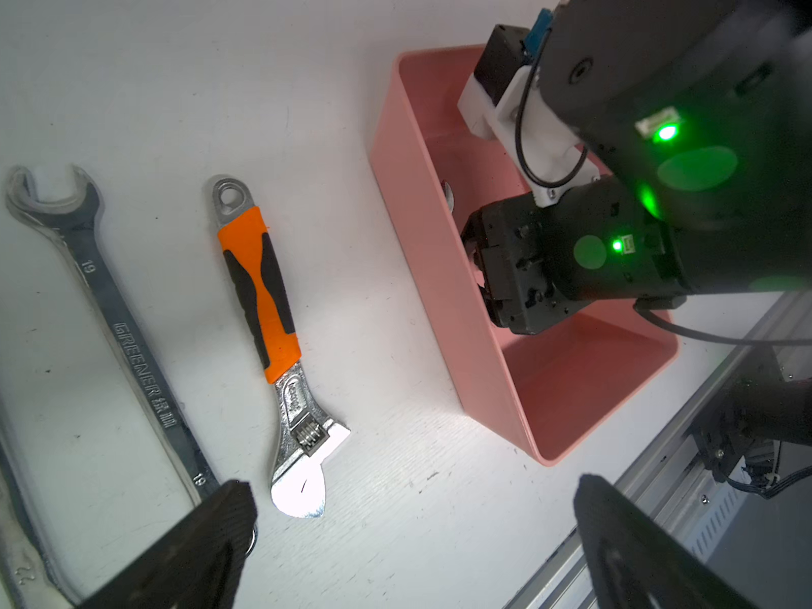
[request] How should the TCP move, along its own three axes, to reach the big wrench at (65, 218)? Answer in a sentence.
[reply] The three-part move needed to put the fingertips on the big wrench at (65, 218) is 7.4 inches left, 1.7 inches up and 4.6 inches forward.
